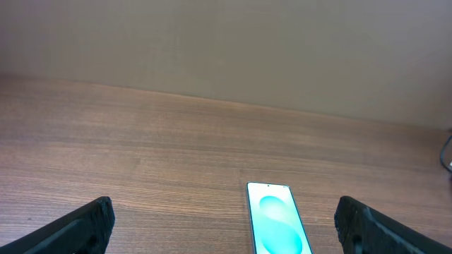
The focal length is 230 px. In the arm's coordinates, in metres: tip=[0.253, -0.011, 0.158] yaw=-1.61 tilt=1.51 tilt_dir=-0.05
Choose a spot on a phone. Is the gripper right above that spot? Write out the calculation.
Phone: at (280, 237)
Where the gripper would land: below the image
Offset right in the image ≈ 0.094 m
Offset up in the image ≈ 0.110 m
Image right, in the arm's axes = (cos(yaw), sin(yaw)) = (cos(-1.61), sin(-1.61)) = (-0.039, -0.999)
Image up, in the arm's axes = (-sin(yaw), cos(yaw)) = (0.999, -0.039)
Move = offset right * image right + offset up * image up = 0.094 * (-0.039, -0.999) + 0.110 * (0.999, -0.039) = (0.106, -0.098) m
Target = tip + move = (0.253, -0.011) + (0.106, -0.098) = (0.359, -0.109) m
Length of the move = sqrt(0.106^2 + (-0.098)^2) = 0.144 m
Lined up (within 0.02 m)? 0.144 >= 0.02, so no
